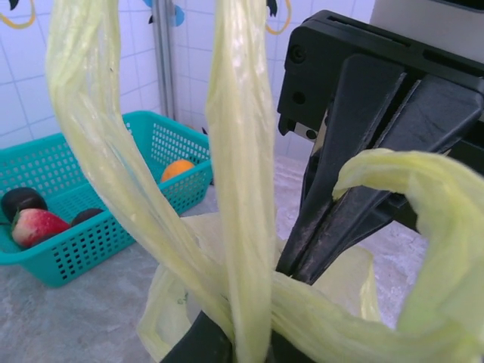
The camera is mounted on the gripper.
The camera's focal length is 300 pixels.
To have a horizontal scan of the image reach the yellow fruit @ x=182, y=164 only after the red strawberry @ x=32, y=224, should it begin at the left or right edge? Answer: left
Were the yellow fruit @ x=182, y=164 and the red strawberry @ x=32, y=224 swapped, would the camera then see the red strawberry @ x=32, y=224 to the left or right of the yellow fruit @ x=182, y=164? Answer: right
